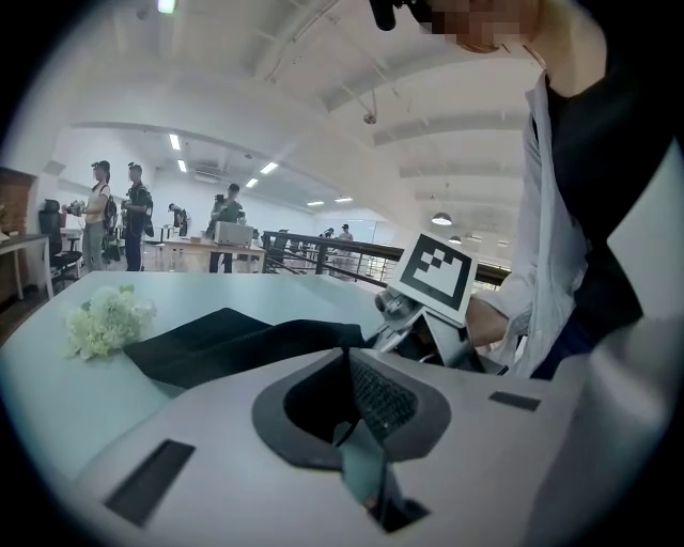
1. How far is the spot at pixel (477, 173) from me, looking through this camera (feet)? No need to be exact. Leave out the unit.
10
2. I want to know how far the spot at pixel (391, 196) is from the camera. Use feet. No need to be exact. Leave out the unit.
14
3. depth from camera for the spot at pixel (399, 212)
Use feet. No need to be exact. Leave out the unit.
16
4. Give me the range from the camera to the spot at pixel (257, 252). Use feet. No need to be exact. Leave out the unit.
6
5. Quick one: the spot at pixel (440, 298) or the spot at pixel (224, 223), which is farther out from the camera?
spot at pixel (224, 223)
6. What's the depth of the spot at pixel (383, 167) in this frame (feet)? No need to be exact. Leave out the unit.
12
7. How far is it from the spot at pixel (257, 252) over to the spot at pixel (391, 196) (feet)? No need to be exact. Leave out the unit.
13
